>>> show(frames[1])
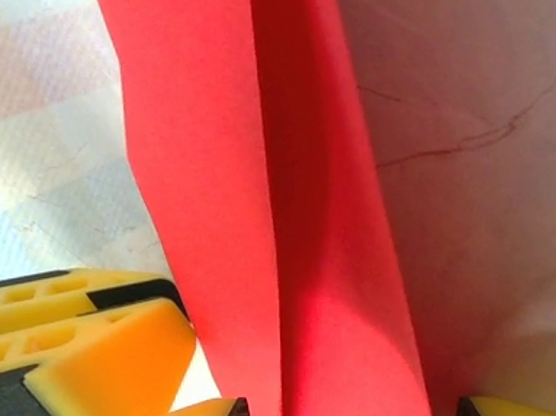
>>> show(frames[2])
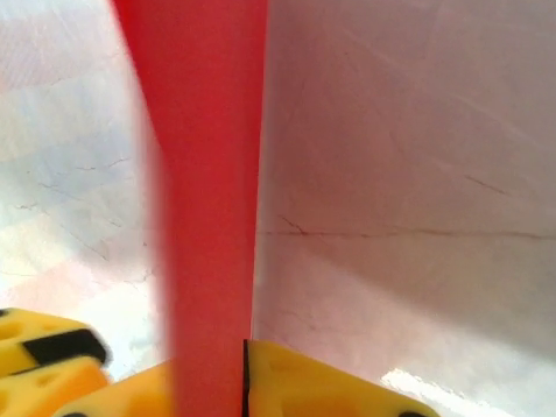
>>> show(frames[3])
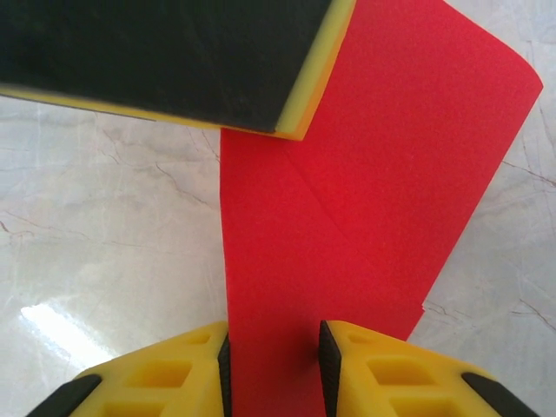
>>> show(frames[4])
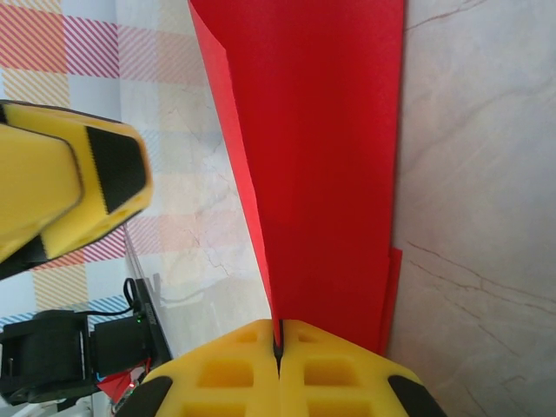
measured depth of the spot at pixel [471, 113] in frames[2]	79 mm
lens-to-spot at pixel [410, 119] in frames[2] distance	86 mm
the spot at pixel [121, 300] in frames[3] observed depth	112 mm
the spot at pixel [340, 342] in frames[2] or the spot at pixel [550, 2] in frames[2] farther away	The spot at pixel [340, 342] in frames[2]
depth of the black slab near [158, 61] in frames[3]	35 mm
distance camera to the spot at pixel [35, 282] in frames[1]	170 mm
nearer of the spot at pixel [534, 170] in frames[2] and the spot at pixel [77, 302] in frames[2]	The spot at pixel [534, 170] in frames[2]
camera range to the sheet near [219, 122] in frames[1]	103 mm
